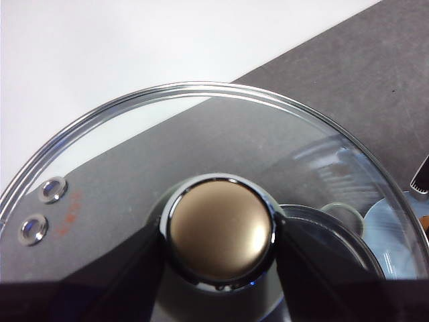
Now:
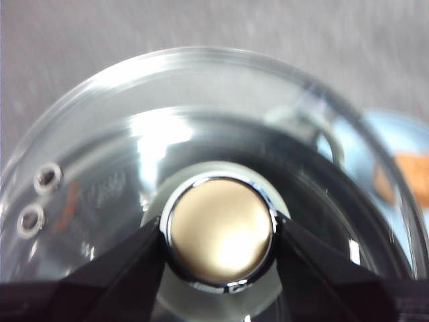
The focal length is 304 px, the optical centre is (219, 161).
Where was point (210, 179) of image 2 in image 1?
moved
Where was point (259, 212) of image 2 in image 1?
moved
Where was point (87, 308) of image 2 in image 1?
on the gripper
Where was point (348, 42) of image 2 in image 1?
[408, 137]
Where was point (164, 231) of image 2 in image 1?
moved
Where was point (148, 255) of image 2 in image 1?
on the gripper
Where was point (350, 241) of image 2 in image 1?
hidden
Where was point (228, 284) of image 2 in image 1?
moved
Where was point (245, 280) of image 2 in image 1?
moved
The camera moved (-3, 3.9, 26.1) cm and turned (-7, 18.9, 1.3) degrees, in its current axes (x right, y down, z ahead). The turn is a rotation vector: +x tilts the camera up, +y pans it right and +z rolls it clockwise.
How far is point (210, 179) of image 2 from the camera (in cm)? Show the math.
Match in image 1: it moved, so can't triangulate
Estimated depth ≈ 11.4 cm
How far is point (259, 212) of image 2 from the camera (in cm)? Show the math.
Match in image 1: it moved, so can't triangulate
Estimated depth ≈ 11.0 cm
